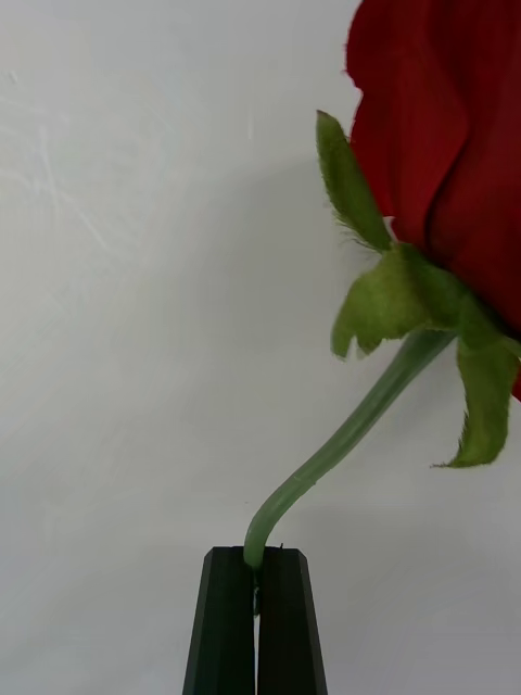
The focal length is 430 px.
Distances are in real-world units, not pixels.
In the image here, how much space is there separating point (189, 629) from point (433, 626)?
85 millimetres

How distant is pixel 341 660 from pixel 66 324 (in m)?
0.149

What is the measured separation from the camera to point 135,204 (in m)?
0.121

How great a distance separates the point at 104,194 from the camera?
120 mm

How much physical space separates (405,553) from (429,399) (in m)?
0.054

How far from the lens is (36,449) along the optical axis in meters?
0.136

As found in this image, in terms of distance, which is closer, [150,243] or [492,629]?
[150,243]

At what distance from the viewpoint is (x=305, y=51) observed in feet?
0.368

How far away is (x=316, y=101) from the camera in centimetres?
11.4

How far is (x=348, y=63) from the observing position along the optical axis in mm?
111

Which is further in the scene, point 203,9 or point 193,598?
point 193,598

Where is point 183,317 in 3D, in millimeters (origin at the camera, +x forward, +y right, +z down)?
(127, -22, -9)

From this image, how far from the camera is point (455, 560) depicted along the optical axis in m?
0.141

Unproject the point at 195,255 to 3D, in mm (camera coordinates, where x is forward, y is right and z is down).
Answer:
(123, -18, -27)

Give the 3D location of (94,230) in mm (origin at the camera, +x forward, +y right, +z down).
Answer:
(122, -47, -34)

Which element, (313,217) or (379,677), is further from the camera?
(379,677)

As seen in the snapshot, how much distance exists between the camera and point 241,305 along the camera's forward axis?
0.413ft

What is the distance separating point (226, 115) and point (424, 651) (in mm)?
187

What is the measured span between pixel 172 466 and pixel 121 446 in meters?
0.017

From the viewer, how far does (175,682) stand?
0.153 m

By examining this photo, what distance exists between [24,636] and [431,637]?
14.4 centimetres
